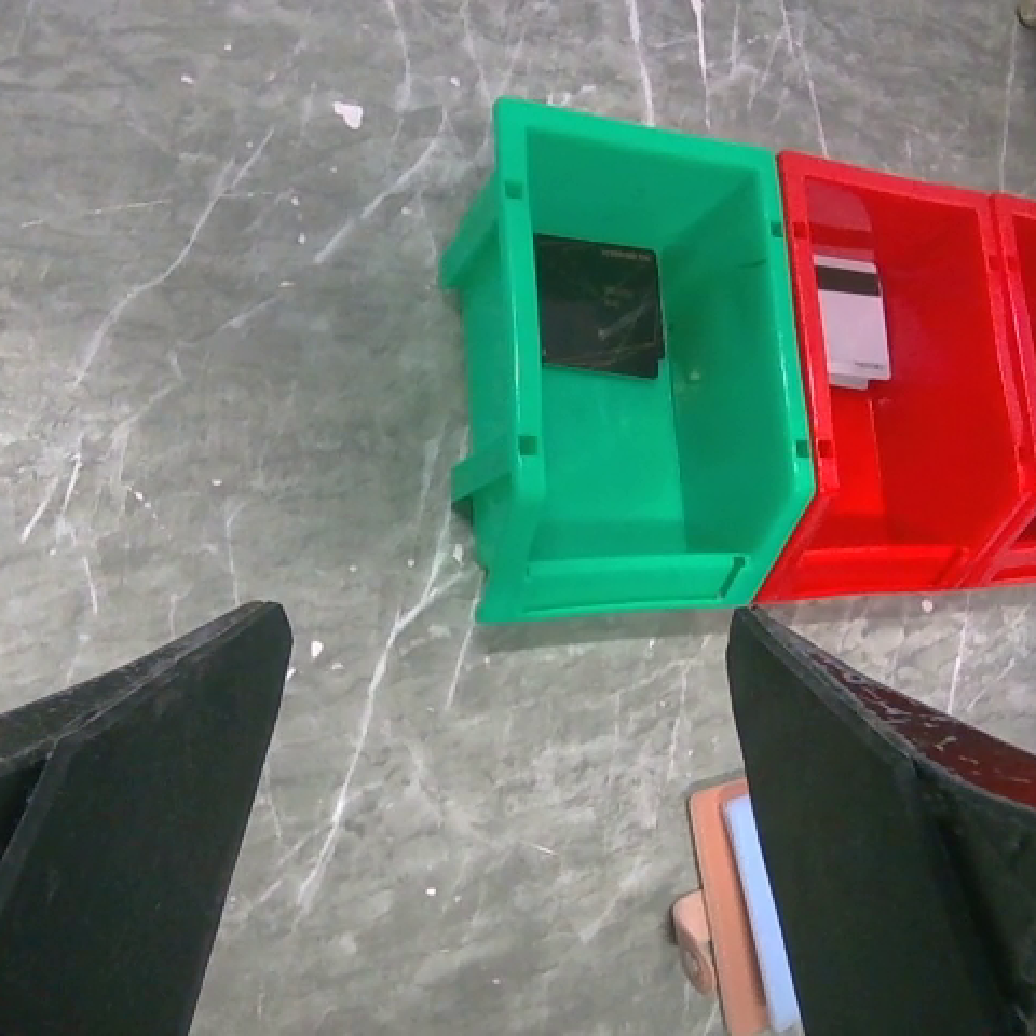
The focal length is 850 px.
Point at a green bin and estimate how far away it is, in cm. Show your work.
Location: (499, 281)
Edges: (609, 121), (640, 610)
Size in pixels = √((640 − 609)² + (610 − 121)²) = 490 px
True size ≈ 18.5 cm
Distance = focal length × true size / size in pixels = 850 × 18.5 / 490 = 32.1 cm
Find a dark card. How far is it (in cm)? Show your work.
Location: (598, 307)
Edges: (597, 244), (597, 372)
Size in pixels = 372 − 244 = 128 px
True size ≈ 5.9 cm
Distance = focal length × true size / size in pixels = 850 × 5.9 / 128 = 39.2 cm
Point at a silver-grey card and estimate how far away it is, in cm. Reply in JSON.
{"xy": [849, 314], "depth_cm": 41.8}
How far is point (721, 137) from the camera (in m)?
0.431
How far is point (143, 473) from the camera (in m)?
0.303
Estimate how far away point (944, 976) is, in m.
0.073
